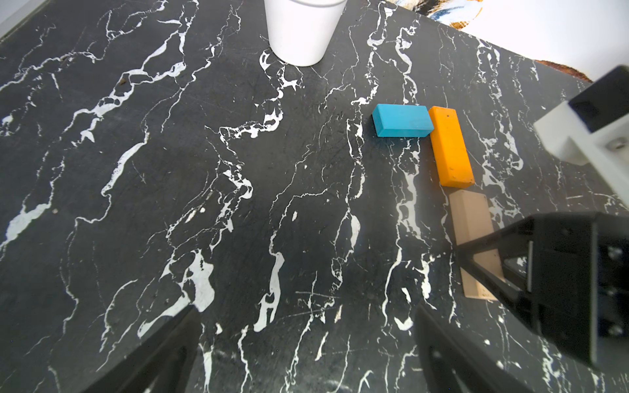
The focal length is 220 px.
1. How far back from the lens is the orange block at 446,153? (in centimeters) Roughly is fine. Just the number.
23
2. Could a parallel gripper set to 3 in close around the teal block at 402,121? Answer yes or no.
yes
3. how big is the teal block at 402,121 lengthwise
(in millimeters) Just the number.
64
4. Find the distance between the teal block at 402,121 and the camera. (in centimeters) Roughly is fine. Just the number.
23
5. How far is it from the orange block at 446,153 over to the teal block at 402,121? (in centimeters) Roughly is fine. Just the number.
5
